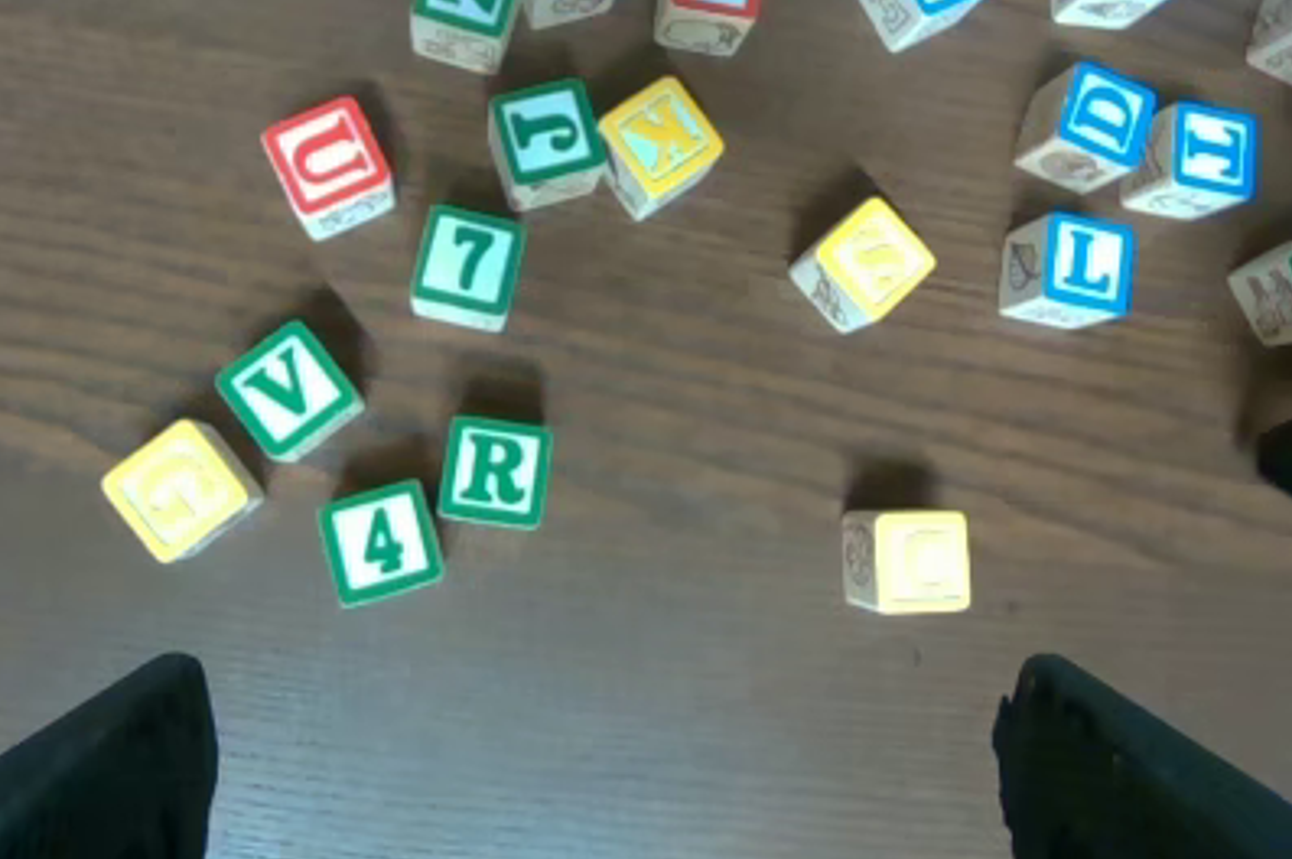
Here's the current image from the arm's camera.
**Question:** Would the yellow cube @ <906, 548> go between two walls 1.7 cm apart?
1. Yes
2. No
**Answer:** 2

**Question:** Not the length, the width: how wide is the yellow block @ <870, 255>?
1. 5.3 cm
2. 3.1 cm
3. 9.1 cm
4. 15.7 cm
**Answer:** 2

**Question:** What depth would a depth sensor at the camera report for the yellow cube @ <906, 548>?
1. 32.4 cm
2. 20.2 cm
3. 7.9 cm
4. 12.6 cm
**Answer:** 1

